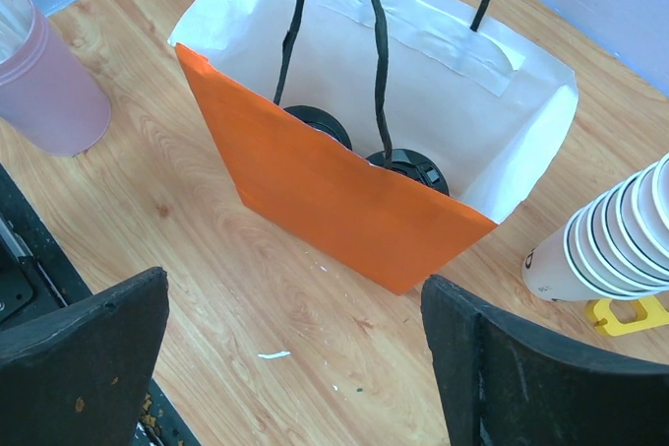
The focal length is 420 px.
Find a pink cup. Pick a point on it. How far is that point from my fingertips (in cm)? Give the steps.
Where the fingertips would meet: pixel (293, 278), depth ≈ 14.9 cm
Pink cup: pixel (37, 87), depth ≈ 41.5 cm
Forward = object depth - fingertip depth = 41.5 - 14.9 = 26.6 cm
Right of the fingertips ≈ -26.5 cm
Down from the fingertips ≈ -15.7 cm
Straight-line distance = sqrt(forward^2 + right^2 + down^2) = sqrt(26.6^2 + (-26.5)^2 + (-15.7)^2) = 40.7 cm
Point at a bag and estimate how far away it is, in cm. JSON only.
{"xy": [481, 95], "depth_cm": 29.9}
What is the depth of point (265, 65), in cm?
34.1
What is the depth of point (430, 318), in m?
0.135
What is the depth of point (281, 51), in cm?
36.3
